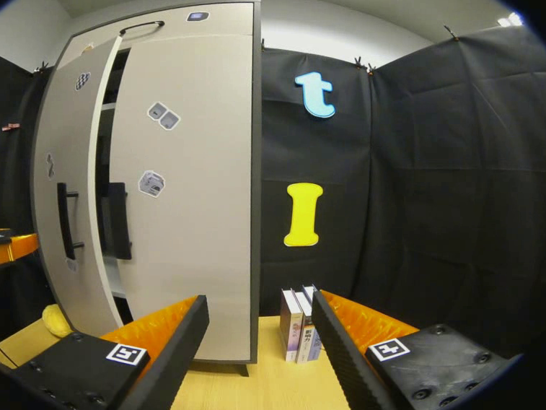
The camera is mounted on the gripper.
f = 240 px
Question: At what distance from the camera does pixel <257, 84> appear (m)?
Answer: I'd say 0.356 meters.

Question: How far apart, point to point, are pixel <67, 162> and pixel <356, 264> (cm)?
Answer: Best guess: 129.0 centimeters.

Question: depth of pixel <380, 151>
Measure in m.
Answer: Looks like 1.050 meters.

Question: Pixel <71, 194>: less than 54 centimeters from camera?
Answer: yes

